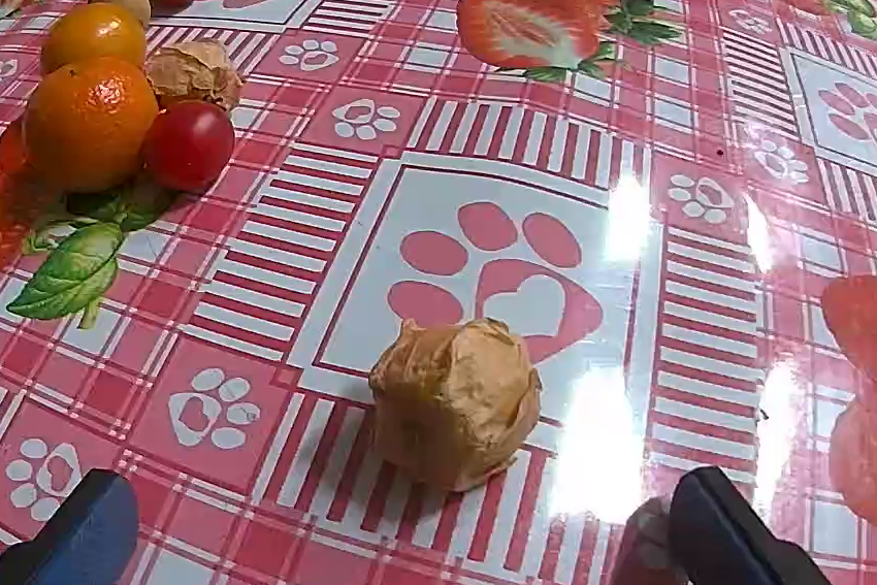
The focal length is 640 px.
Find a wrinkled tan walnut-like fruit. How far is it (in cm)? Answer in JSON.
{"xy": [455, 391], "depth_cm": 9.6}
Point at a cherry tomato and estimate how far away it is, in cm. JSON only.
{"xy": [191, 139], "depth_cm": 15.0}
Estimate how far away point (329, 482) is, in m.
0.116
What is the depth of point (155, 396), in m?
0.127
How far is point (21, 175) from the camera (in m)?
0.168
